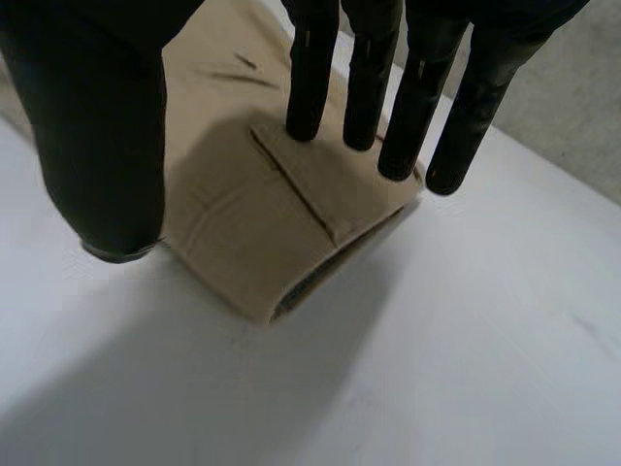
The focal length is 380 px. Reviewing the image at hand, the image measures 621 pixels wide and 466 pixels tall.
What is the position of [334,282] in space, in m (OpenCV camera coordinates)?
(0.013, 0.026, 0.187)

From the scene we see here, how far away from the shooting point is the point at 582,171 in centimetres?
54.4

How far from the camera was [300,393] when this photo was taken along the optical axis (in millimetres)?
139

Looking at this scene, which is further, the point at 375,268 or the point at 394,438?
the point at 375,268

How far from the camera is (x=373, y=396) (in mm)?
150

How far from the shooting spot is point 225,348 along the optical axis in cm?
14.0

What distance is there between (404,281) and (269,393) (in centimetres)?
10.5

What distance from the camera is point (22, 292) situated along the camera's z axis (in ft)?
0.41

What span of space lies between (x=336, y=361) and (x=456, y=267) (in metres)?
0.12

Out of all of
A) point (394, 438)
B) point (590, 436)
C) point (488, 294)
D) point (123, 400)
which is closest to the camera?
point (123, 400)

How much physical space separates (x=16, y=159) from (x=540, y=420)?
0.866 feet

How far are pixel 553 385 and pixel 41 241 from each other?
24.8 cm

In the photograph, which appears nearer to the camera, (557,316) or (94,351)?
(94,351)

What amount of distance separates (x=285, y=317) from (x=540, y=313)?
0.18 metres

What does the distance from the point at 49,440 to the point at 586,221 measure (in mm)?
499

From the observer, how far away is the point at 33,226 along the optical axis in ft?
0.47

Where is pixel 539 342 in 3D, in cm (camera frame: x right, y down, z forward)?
(13.5, 6.5, 22.0)

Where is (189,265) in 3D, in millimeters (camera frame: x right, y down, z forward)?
(-49, 15, 161)

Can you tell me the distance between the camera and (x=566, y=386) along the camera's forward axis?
202 mm

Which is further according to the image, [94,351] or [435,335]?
[435,335]

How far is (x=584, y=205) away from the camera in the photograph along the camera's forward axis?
0.46m

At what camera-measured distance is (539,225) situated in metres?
0.35

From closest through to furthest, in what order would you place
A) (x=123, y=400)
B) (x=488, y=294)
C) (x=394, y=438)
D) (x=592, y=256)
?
(x=123, y=400) → (x=394, y=438) → (x=488, y=294) → (x=592, y=256)
